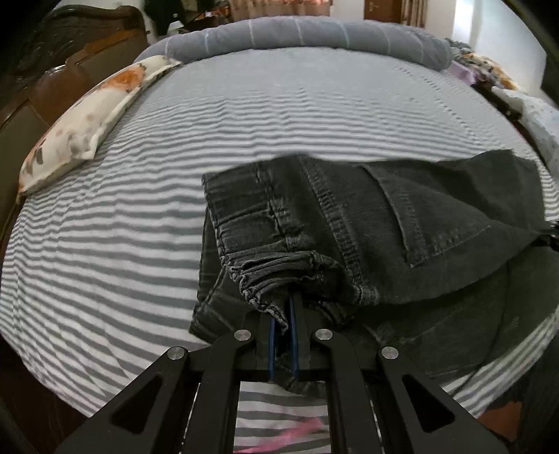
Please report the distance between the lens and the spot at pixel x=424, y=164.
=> 19.5 cm
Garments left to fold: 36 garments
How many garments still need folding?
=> 36 garments
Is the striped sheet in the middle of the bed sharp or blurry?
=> Sharp
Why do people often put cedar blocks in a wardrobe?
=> The scent of cedar helps keep moths away from clothes.
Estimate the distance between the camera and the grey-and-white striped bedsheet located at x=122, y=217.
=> 19.7 cm
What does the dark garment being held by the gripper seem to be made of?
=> It seems to be made of a soft woven fabric with stitched seams.
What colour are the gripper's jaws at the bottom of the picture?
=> Black
